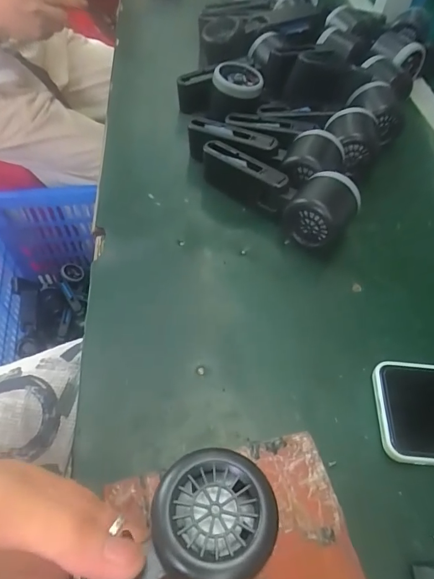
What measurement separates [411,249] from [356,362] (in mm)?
147

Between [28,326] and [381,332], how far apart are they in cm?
87.4

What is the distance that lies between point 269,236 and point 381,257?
0.112 m

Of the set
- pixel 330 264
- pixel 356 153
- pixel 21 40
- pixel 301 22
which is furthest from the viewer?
pixel 21 40

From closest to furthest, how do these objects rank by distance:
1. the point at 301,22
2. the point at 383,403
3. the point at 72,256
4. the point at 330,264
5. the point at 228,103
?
1. the point at 383,403
2. the point at 330,264
3. the point at 228,103
4. the point at 301,22
5. the point at 72,256

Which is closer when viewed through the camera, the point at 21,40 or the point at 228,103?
the point at 228,103

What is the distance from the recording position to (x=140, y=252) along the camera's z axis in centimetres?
37.3

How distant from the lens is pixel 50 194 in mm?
883

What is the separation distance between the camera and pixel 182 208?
0.415 metres

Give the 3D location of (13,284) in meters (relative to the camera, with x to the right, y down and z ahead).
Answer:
(-0.495, -0.011, 0.973)

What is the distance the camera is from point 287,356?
12.91 inches

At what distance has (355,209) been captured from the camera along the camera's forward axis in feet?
1.241

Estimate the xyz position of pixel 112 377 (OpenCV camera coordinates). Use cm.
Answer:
(-8.0, 6.8, 30.6)

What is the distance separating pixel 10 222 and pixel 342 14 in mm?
793

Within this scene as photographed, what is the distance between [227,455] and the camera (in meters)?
0.193

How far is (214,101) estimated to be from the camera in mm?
477

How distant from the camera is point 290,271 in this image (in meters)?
0.375

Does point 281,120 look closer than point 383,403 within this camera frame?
No

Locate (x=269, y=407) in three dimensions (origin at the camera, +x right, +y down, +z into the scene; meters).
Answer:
(0.040, 0.089, 0.304)

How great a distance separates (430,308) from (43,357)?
42.0 centimetres

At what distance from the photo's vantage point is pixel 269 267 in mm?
375

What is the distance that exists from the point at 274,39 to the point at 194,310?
397 mm

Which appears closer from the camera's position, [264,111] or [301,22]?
[264,111]
